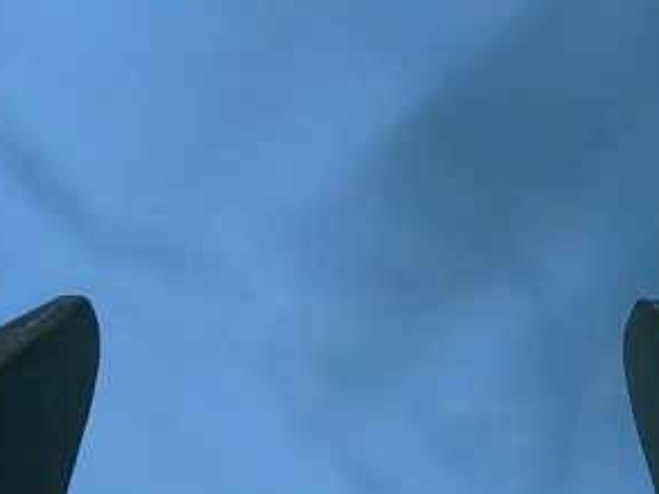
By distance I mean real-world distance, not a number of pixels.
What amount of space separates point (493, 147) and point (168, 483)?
0.431 feet

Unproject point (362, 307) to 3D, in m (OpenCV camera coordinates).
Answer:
(0.009, 0.016, 0.236)

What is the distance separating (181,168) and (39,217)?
0.05m

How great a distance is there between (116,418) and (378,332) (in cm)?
8.1

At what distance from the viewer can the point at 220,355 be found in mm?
247

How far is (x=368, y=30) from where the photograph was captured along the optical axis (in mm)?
223

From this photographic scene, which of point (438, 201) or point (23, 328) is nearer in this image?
point (23, 328)

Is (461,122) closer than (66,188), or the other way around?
(461,122)

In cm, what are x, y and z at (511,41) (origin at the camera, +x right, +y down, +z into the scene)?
(4.5, -5.1, 21.5)

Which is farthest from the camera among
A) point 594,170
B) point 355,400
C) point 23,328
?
point 355,400

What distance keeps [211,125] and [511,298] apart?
91 mm

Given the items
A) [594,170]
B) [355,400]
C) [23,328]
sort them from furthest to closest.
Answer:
[355,400]
[594,170]
[23,328]

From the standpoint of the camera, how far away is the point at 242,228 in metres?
0.24

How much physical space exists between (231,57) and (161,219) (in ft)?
0.16

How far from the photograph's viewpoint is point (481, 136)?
0.725ft

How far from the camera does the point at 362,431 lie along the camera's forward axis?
0.792 ft

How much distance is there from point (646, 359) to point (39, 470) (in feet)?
0.30

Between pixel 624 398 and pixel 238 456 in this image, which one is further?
pixel 238 456

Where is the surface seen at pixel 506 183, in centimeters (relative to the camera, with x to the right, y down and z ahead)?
(4.5, -1.6, 22.2)

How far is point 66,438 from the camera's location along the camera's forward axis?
0.14m

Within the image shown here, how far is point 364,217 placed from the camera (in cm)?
23.2

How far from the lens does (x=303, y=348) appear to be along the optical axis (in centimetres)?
24.2

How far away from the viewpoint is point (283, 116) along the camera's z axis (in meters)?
0.23
